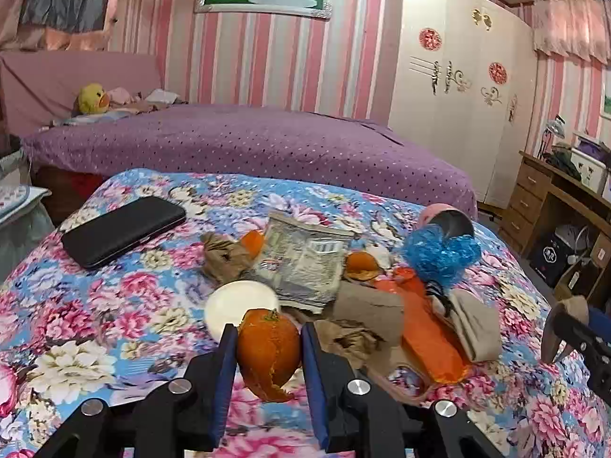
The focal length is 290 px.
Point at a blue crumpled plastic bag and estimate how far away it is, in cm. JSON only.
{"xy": [441, 253], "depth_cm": 27.8}
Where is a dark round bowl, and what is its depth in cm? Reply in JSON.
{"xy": [453, 225], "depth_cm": 31.8}
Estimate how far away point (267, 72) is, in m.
2.44
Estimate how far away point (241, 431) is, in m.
0.15
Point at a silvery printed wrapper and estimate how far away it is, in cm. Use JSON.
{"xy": [306, 263], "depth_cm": 28.7}
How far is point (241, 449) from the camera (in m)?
0.14
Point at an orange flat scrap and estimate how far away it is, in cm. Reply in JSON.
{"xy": [429, 334], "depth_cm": 22.5}
